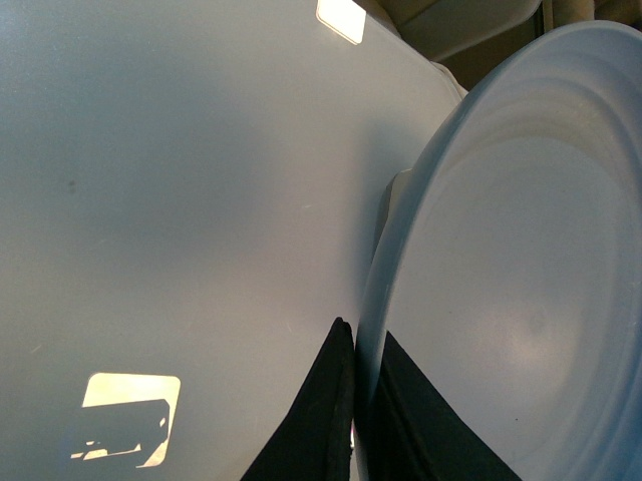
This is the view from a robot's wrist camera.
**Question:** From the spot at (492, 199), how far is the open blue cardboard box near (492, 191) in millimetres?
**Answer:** I'd need a view that shows the open blue cardboard box, and this one doesn't.

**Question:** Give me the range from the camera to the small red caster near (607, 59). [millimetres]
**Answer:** The camera can't see the small red caster from here.

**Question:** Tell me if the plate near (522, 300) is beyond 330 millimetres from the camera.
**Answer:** Nope.

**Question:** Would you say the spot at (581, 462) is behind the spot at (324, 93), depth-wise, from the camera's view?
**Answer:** Nope.

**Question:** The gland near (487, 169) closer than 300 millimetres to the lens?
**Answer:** I can't spot any gland.

